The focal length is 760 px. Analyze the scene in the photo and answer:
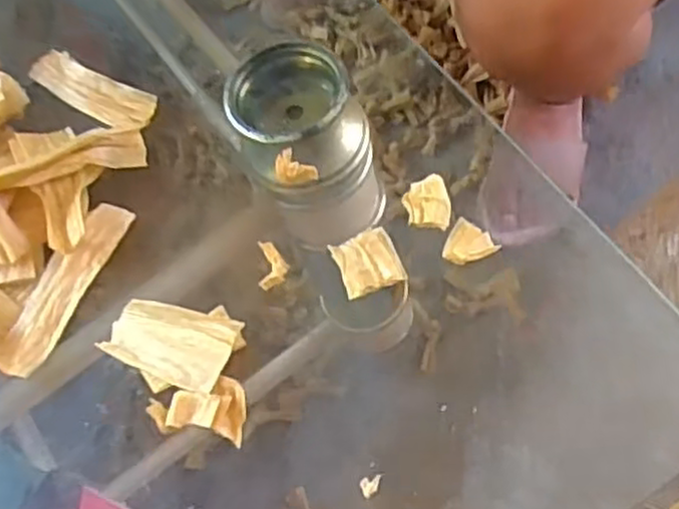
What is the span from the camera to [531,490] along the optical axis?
1.014 ft

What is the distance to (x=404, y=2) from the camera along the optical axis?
96.4cm

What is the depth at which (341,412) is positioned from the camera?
0.820 metres

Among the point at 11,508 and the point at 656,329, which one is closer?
the point at 656,329

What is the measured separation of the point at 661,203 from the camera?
26.20 inches

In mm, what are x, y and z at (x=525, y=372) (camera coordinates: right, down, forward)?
(82, 52, 329)

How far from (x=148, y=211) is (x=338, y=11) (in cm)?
36.2

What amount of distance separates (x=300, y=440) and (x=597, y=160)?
1.526 feet

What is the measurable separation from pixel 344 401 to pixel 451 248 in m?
0.489

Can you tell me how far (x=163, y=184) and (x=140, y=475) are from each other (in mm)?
336

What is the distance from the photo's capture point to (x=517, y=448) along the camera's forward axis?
317 mm

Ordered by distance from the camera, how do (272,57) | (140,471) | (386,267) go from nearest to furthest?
(386,267) < (272,57) < (140,471)

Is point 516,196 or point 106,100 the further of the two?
point 516,196

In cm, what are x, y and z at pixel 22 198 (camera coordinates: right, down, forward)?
(-17.3, -3.0, 42.1)

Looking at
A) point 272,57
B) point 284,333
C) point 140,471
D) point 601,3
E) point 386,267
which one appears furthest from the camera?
point 284,333

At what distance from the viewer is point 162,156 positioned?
879 mm

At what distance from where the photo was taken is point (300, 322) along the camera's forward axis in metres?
0.816

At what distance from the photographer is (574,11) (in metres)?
0.499

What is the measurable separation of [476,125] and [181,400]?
65.3 centimetres

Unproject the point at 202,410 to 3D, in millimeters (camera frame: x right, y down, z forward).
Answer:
(-61, 69, 336)

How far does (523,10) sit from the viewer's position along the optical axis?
0.496 metres

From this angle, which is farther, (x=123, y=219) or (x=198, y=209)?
(x=198, y=209)

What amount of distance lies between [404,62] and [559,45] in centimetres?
42.9
